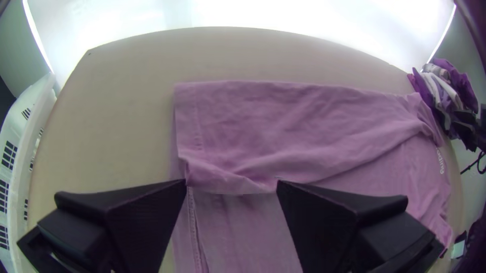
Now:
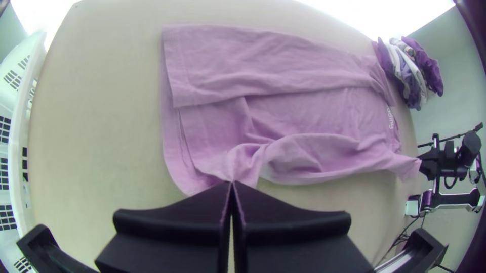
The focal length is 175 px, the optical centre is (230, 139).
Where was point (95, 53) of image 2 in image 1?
[96, 116]
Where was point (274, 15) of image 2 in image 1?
[313, 63]
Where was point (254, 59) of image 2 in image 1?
[300, 128]
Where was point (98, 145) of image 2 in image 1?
hidden
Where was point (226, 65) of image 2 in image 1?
[262, 141]
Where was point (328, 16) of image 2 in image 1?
[365, 55]
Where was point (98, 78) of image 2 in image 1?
[95, 151]
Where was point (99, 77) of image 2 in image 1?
[96, 149]
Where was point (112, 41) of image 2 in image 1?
[114, 103]
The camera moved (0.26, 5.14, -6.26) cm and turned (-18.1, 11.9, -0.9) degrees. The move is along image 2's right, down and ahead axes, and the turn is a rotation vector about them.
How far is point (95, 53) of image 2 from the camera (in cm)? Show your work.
Same point in image 1: (96, 116)
Lens distortion: too large to triangulate
Estimated depth ≈ 17.8 cm
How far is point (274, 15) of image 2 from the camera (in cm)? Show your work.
Same point in image 1: (313, 63)
Lens distortion: too large to triangulate
Estimated depth ≈ 28.4 cm
